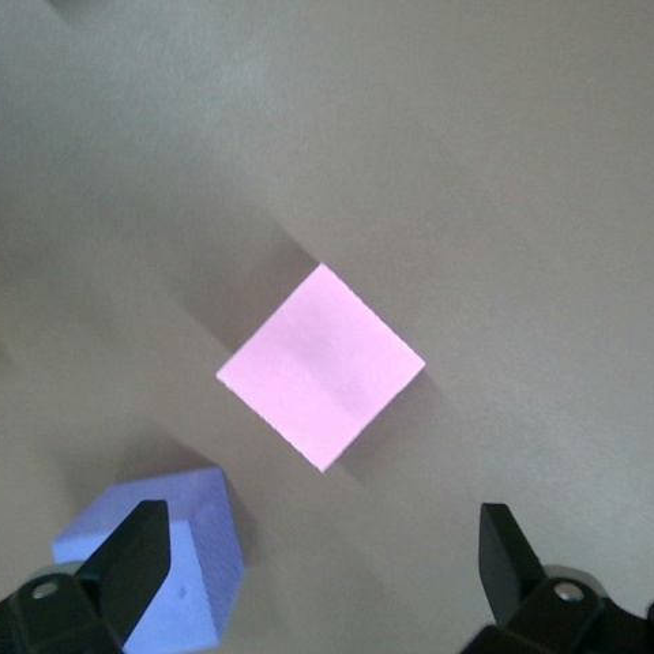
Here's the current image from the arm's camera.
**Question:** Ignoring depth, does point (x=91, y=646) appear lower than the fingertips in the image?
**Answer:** Yes.

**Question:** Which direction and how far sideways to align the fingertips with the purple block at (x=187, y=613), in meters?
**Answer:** 0.062 meters left.

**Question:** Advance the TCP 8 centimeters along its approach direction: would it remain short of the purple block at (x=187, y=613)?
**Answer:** No.

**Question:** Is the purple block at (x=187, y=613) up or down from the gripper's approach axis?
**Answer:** Down.

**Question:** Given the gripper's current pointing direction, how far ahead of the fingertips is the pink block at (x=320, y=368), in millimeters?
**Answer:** Roughly 54 millimeters.

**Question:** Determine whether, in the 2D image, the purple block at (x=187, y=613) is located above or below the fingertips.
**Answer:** Below.

